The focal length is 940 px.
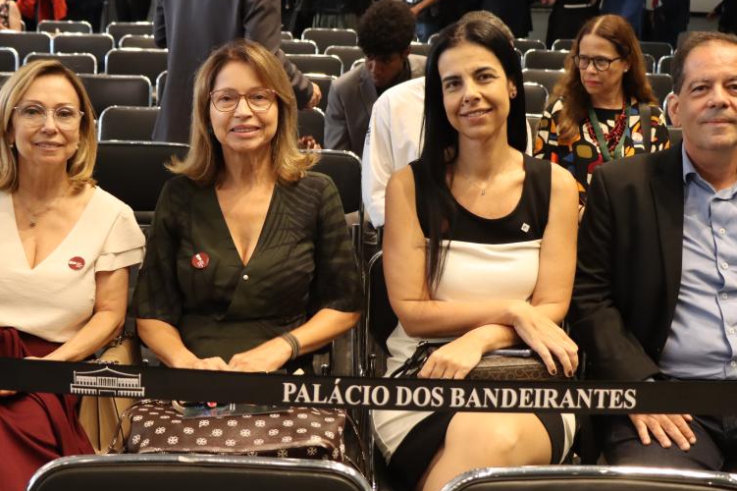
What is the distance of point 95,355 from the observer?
244cm

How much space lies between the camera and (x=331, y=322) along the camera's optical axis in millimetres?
2470

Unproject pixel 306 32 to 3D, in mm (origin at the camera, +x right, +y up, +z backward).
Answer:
(-546, 1875, -8285)

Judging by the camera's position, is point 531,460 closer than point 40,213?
Yes

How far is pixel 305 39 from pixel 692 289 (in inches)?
250

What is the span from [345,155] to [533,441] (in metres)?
1.74

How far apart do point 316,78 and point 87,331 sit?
3386 mm

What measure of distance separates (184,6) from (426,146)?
64.6 inches

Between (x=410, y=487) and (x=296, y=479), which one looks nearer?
(x=296, y=479)

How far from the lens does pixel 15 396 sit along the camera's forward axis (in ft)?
7.34

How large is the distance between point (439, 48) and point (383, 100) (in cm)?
93

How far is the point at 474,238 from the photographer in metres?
2.38

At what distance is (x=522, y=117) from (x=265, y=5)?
143cm

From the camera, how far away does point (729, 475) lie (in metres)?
1.55

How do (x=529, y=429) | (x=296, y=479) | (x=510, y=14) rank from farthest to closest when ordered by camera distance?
(x=510, y=14) > (x=529, y=429) > (x=296, y=479)

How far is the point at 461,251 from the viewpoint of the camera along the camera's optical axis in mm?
2379

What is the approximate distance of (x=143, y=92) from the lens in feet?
16.7

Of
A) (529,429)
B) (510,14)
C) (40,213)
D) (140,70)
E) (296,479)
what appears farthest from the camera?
(510,14)

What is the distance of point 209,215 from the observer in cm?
251

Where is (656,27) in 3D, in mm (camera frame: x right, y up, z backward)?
(3112, 2354, -10244)

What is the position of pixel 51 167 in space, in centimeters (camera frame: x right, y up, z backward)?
(-85, 21, -251)

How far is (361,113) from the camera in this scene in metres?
4.04

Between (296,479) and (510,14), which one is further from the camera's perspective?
(510,14)
